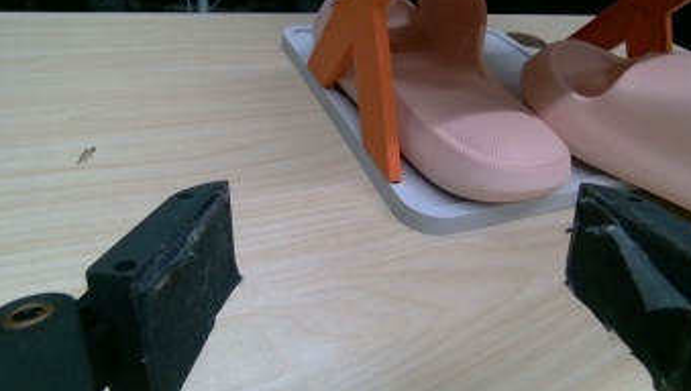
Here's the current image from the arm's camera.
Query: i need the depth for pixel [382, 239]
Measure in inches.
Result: 8.6
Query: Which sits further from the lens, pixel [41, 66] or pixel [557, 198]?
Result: pixel [41, 66]
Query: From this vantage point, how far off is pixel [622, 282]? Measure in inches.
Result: 3.1
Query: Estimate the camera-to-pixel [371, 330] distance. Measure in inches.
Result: 7.0
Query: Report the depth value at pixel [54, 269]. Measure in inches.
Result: 7.2
